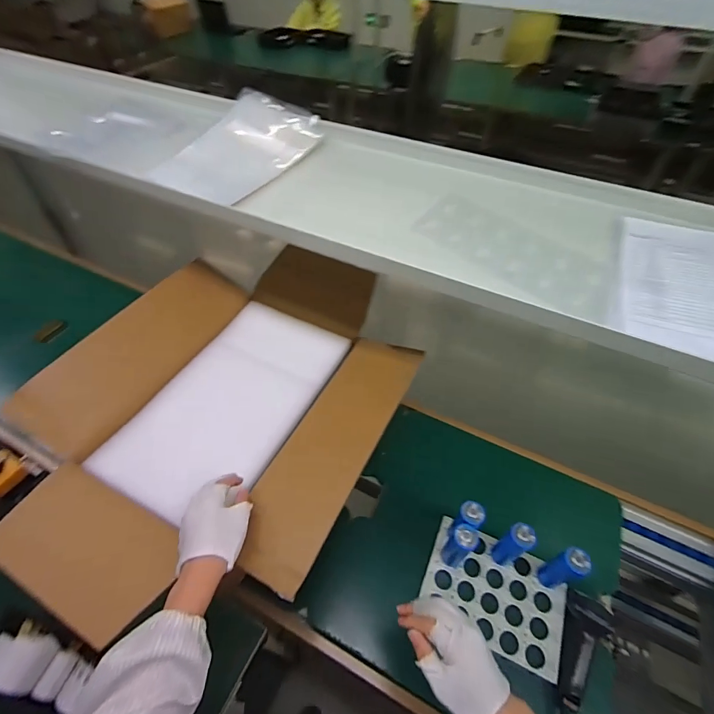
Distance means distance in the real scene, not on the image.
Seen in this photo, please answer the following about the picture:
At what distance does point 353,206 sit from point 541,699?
2.824 feet

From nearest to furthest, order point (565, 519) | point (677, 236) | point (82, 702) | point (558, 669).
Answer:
point (82, 702)
point (677, 236)
point (558, 669)
point (565, 519)

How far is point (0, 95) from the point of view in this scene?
0.94m

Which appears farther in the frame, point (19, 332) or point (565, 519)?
point (19, 332)

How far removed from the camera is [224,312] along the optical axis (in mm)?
898

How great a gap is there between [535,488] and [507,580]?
187mm

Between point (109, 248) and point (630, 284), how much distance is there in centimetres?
151.3

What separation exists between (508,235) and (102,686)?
2.177 feet

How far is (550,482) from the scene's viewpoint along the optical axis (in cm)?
79.8

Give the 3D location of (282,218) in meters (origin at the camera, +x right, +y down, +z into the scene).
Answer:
(-0.109, -0.203, 0.562)

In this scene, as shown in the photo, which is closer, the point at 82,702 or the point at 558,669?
the point at 82,702

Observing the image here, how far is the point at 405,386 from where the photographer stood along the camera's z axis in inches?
26.02

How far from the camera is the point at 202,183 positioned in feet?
2.00

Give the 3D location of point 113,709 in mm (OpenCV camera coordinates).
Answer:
(-230, 333, 364)

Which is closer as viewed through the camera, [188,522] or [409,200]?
[188,522]

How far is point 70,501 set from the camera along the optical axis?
22.78 inches

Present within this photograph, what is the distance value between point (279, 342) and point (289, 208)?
1.092 ft

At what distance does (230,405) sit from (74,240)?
0.99 meters

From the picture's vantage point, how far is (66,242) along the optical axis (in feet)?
4.22

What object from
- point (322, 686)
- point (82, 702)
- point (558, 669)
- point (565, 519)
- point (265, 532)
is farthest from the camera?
point (322, 686)

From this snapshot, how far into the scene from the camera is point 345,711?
4.204 ft

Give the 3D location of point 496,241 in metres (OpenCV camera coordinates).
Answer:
(0.184, -0.152, 0.507)

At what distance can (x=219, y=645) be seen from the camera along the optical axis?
667 mm
